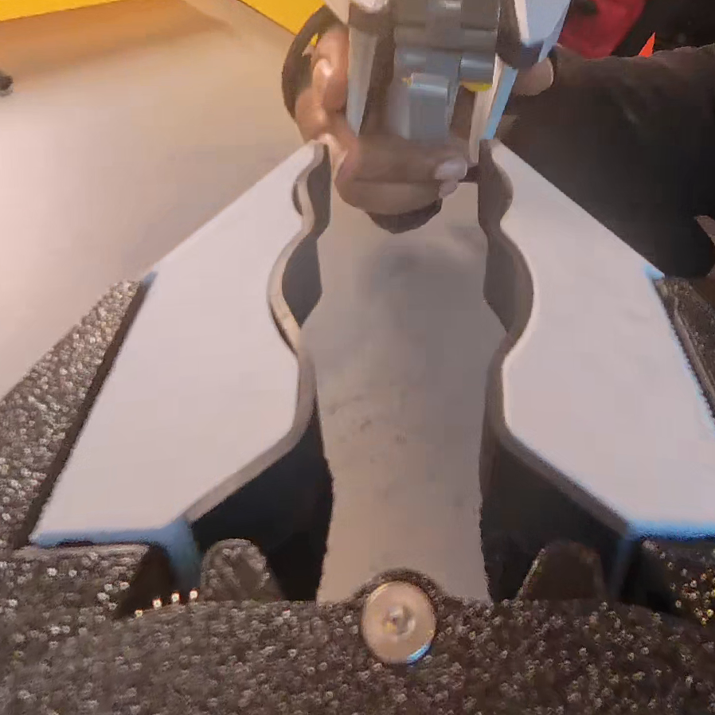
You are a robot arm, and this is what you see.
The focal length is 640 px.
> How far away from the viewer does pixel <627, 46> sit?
approximately 993 mm
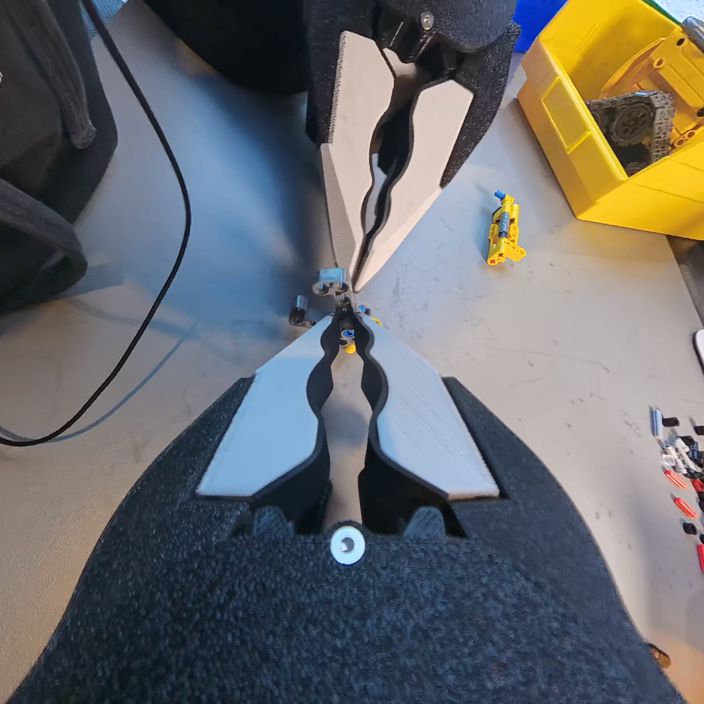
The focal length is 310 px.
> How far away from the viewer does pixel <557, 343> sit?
approximately 236 mm
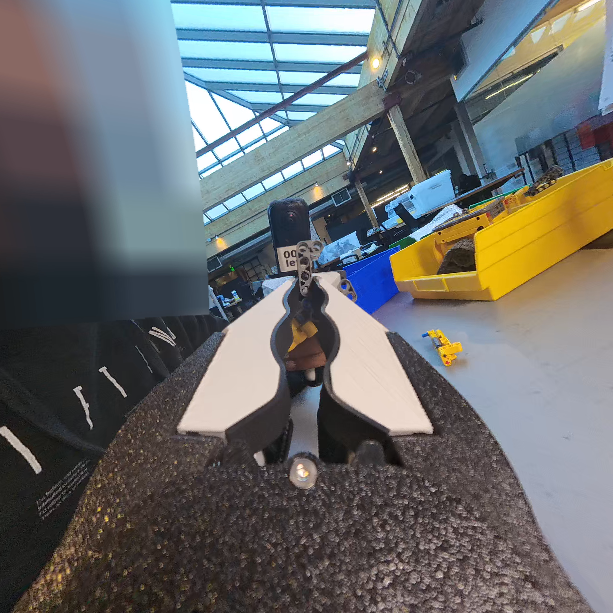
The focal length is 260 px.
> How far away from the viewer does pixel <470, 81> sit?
approximately 4696 mm
